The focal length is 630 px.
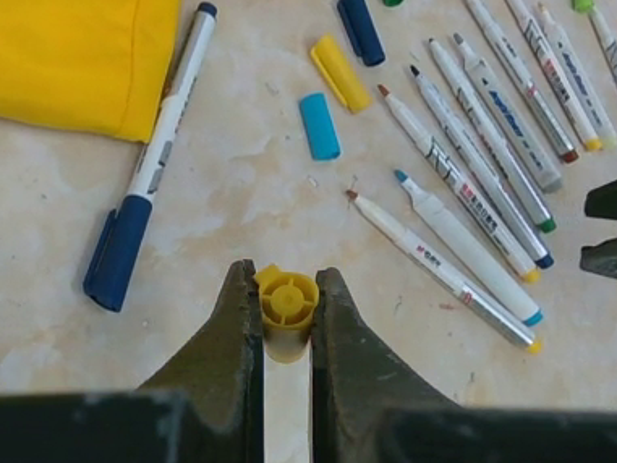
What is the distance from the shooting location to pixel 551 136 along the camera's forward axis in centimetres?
40.2

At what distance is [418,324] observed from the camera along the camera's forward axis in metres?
0.300

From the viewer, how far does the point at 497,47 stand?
1.301ft

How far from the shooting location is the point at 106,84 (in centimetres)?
22.2

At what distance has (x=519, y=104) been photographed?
0.400m

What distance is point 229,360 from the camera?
90 mm

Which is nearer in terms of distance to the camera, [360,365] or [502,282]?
[360,365]

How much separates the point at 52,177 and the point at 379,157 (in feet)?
0.523

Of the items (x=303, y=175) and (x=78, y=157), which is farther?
(x=303, y=175)

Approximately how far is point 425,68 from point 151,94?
179mm

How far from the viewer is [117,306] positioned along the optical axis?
0.215 metres

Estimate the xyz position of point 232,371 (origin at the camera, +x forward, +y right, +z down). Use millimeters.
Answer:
(86, -10, 19)

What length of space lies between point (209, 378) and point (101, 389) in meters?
0.144

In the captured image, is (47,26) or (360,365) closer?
(360,365)

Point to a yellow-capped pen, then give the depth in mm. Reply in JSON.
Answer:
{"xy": [287, 301], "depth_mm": 120}

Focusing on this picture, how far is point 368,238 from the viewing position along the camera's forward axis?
0.976 ft

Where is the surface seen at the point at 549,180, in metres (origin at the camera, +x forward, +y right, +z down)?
(0.379, 0.143, -0.031)

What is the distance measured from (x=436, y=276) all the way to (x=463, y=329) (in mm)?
31
